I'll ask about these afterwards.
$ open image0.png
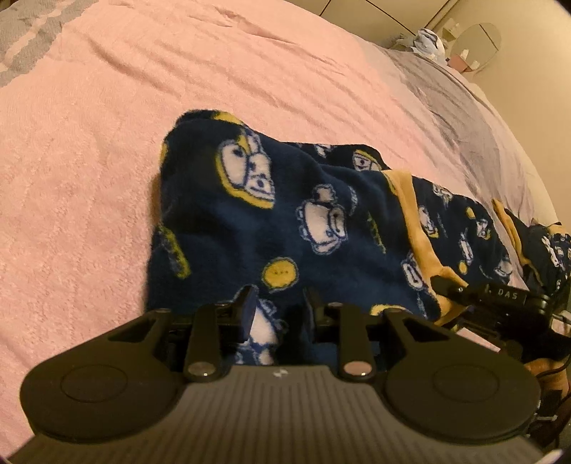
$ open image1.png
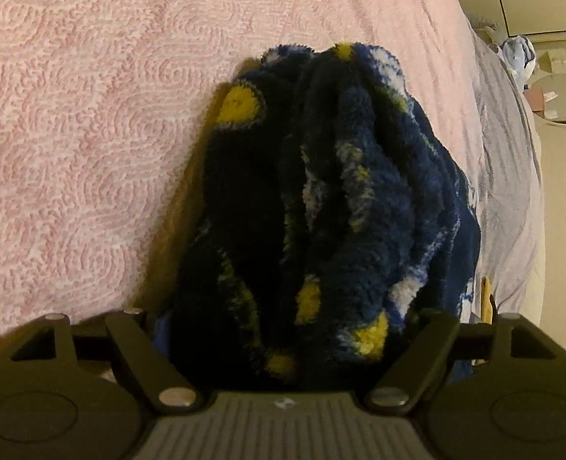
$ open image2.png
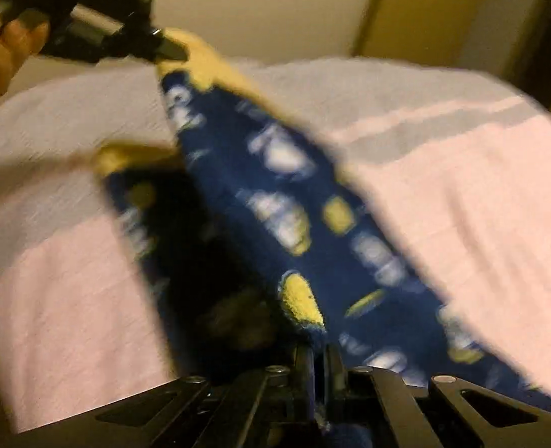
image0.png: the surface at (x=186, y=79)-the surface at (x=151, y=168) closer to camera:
the surface at (x=151, y=168)
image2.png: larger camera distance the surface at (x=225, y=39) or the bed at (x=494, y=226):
the surface at (x=225, y=39)
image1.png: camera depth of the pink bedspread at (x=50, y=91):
90 millimetres
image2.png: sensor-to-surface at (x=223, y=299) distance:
233 millimetres
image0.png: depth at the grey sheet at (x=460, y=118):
822 millimetres
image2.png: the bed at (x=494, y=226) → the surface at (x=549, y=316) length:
143 millimetres
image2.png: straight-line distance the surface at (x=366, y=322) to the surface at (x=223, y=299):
95 millimetres
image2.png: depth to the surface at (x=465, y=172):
502 millimetres
